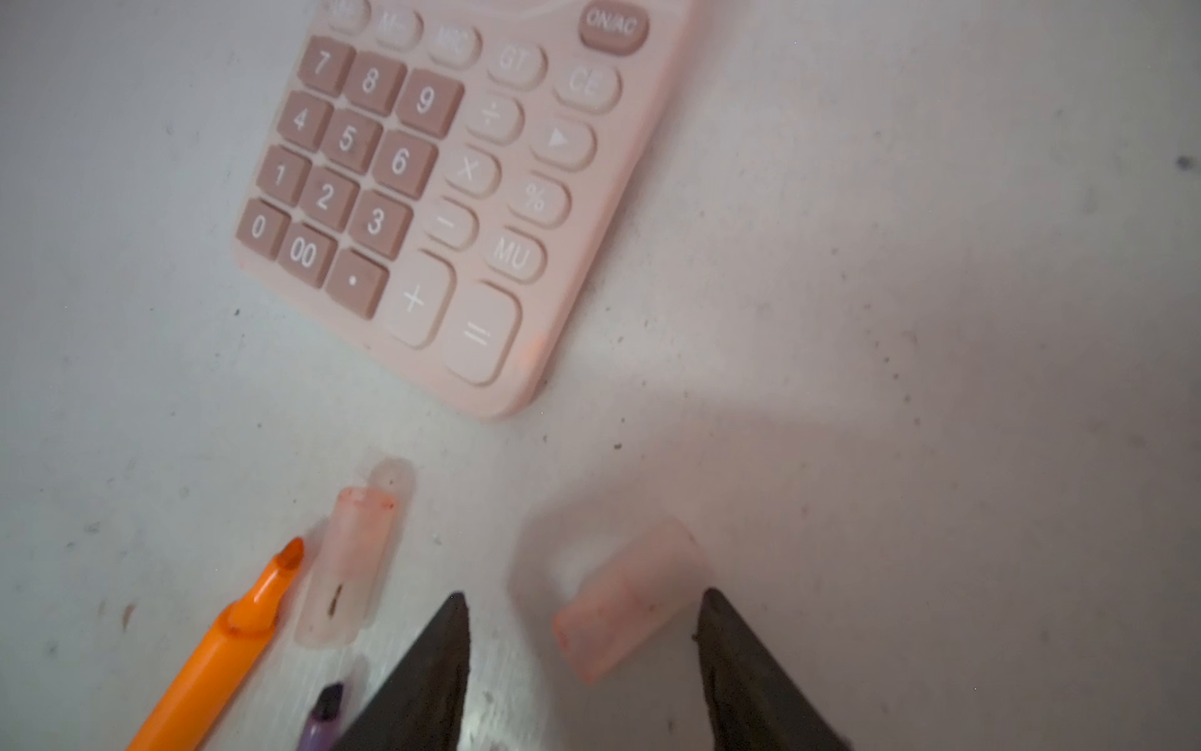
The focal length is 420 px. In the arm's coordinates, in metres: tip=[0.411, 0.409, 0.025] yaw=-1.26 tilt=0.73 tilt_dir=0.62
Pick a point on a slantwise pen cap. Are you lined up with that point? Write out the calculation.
Slantwise pen cap: at (624, 604)
Spot straight below the gripper: (581, 601)
Offset right in the picture ≈ 0.010 m
Offset up in the picture ≈ 0.000 m
Picture right, in the arm's axes = (cos(yaw), sin(yaw)) = (cos(-1.26), sin(-1.26)) = (0.306, -0.952)
Picture up, in the arm's axes = (-sin(yaw), cos(yaw)) = (0.952, 0.306)
Move = offset right × picture right + offset up × picture up = 0.010 × (0.306, -0.952) + 0.000 × (0.952, 0.306) = (0.003, -0.010) m
New position = tip + move = (0.411, 0.409) + (0.003, -0.010) = (0.414, 0.399) m
Distance to move = √(0.003² + (-0.010)²) = 0.010 m
Lined up (within 0.02 m)? 0.010 < 0.02, so yes
